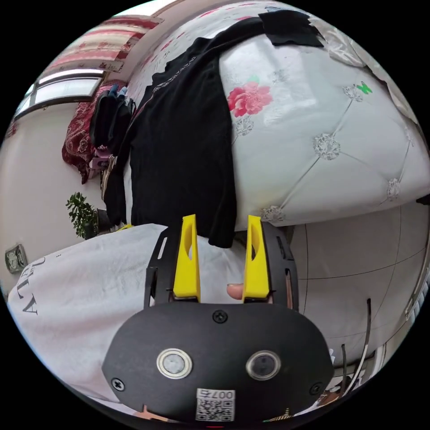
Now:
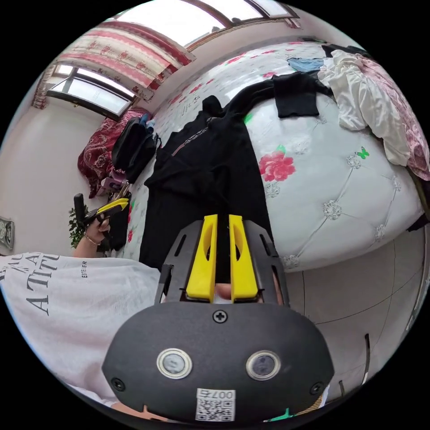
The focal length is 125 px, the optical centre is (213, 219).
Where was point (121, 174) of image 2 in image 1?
[105, 150]
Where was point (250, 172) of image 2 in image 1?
[217, 111]
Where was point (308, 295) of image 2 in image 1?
[310, 248]
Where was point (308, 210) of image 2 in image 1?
[292, 146]
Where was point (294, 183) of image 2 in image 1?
[273, 115]
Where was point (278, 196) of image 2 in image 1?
[251, 133]
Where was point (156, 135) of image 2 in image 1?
[130, 100]
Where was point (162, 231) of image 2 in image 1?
[145, 195]
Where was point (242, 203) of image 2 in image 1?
[210, 148]
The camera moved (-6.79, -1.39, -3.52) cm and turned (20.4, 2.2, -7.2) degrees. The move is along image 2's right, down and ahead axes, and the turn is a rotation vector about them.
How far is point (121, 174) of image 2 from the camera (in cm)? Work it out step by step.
Same point in image 1: (105, 150)
Lens distortion: too large to triangulate
Estimated depth ≈ 117.0 cm
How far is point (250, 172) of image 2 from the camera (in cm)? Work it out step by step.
Same point in image 1: (217, 111)
Lens distortion: too large to triangulate
Estimated depth ≈ 28.5 cm
